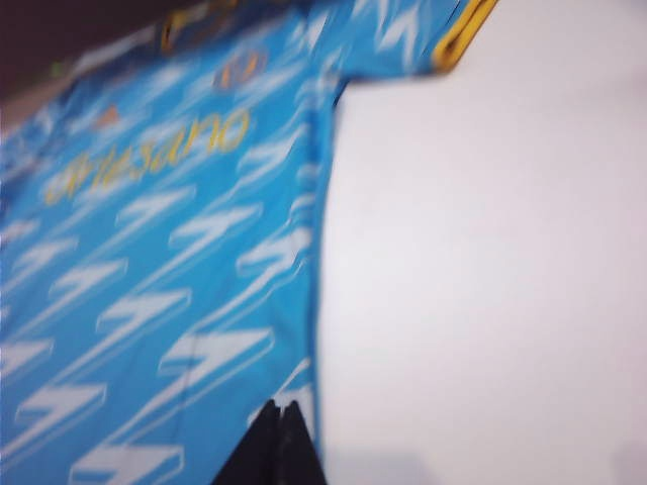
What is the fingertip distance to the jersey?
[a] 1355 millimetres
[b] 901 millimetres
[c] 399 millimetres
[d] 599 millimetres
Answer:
[c]
